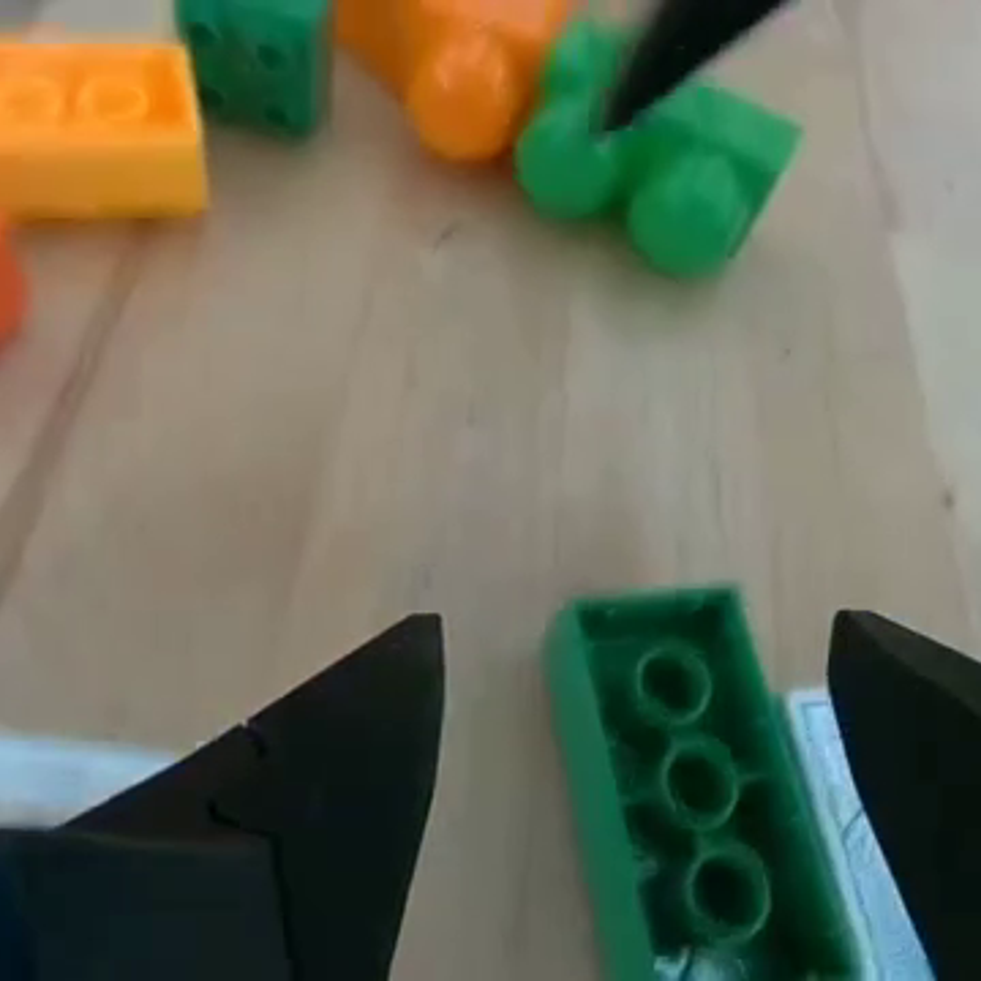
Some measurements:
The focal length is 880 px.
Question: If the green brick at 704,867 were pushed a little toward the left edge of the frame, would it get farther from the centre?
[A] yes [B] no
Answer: B

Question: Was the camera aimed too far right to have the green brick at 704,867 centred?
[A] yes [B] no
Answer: B

